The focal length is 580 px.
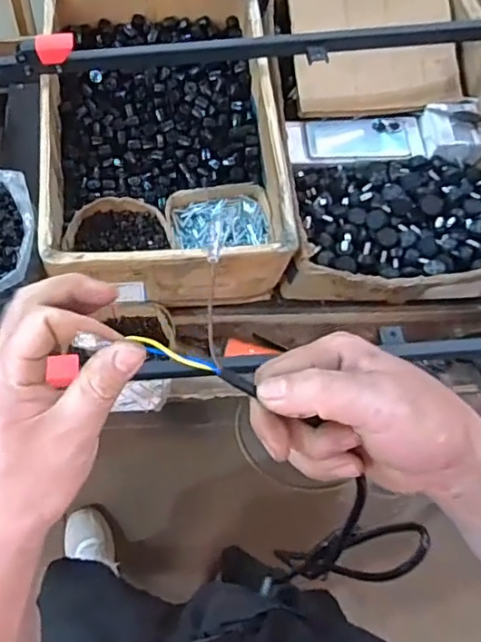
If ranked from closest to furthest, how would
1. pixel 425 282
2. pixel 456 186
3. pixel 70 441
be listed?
pixel 70 441
pixel 425 282
pixel 456 186

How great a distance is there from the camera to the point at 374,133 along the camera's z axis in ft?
3.211

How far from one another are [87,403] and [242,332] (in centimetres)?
65.5

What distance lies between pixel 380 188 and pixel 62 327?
2.288ft

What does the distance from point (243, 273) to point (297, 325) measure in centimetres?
17.9

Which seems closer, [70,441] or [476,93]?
[70,441]

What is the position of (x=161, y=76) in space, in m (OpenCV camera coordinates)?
(-0.140, -0.422, 0.960)

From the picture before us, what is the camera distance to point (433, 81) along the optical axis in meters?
0.979

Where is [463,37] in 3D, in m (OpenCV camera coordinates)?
(0.338, -0.450, 0.962)

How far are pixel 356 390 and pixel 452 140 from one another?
73.2 centimetres

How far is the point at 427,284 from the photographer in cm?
82.5

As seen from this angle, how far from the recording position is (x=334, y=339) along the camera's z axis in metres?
0.365

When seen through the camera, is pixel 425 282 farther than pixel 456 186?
No

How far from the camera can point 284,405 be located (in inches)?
13.19

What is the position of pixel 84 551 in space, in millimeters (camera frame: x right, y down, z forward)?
(-353, 502, 1289)

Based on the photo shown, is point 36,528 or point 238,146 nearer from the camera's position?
point 36,528

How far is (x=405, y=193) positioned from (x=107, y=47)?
1.781 ft

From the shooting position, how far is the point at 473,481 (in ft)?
1.210

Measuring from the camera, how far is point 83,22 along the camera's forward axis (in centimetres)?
95.4

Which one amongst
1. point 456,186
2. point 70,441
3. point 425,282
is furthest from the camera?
point 456,186

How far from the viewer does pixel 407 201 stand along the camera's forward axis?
0.897 m

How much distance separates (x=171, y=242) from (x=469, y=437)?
1.964 feet

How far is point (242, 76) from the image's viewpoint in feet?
3.166
